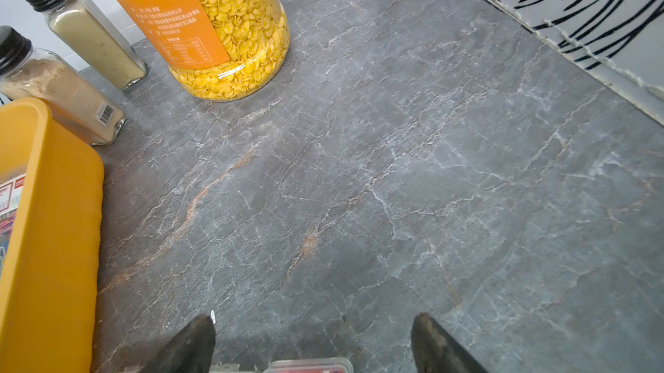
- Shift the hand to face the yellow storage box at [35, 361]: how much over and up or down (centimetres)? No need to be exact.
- left: 16 cm and down: 6 cm
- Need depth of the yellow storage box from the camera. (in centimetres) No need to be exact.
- 14 cm
